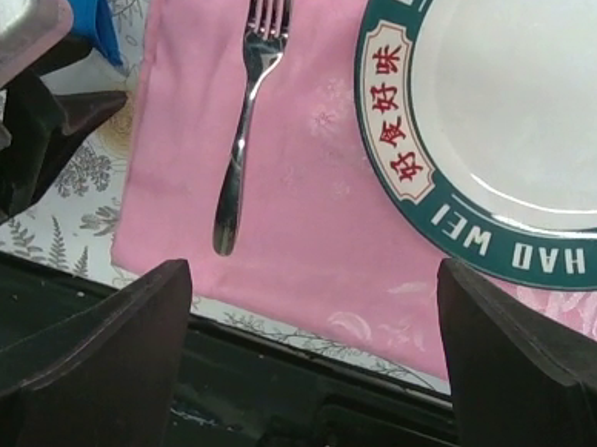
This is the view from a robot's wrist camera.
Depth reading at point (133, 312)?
Roughly 4.3 inches.
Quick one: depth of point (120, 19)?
Roughly 12.8 inches.
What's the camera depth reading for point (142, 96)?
Roughly 13.0 inches.
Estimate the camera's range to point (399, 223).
Roughly 12.7 inches.
